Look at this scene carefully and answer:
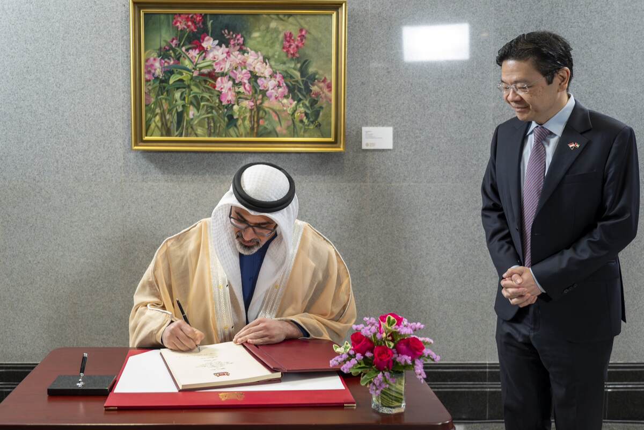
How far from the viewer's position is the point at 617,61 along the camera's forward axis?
3227 mm

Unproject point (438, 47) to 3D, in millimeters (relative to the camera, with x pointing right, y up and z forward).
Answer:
(630, 905, 3207)

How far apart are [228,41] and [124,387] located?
2039mm

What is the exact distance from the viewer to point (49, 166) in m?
3.23

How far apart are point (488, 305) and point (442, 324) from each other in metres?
0.28

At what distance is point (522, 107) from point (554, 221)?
45 cm

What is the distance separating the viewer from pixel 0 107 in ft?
10.5

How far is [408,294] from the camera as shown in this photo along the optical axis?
10.9 feet

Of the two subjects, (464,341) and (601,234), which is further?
(464,341)

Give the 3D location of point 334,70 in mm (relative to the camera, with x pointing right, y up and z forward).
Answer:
(64, 767, 3152)

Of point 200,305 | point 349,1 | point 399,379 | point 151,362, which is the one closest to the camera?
point 399,379

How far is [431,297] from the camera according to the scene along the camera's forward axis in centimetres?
334

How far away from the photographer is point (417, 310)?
3348mm

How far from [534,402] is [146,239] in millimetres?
2123

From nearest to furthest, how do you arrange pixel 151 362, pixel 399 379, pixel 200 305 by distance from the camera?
pixel 399 379 → pixel 151 362 → pixel 200 305

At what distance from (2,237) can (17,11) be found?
3.99 feet

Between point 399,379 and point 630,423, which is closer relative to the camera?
point 399,379

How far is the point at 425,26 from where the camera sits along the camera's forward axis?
3199mm

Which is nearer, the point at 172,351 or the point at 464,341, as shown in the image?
the point at 172,351

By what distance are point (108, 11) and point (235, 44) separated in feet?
2.32

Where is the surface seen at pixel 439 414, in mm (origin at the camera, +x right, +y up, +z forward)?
(310, -526, 1570)

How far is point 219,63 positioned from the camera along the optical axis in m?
3.14

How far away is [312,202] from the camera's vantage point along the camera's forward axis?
3.29 meters
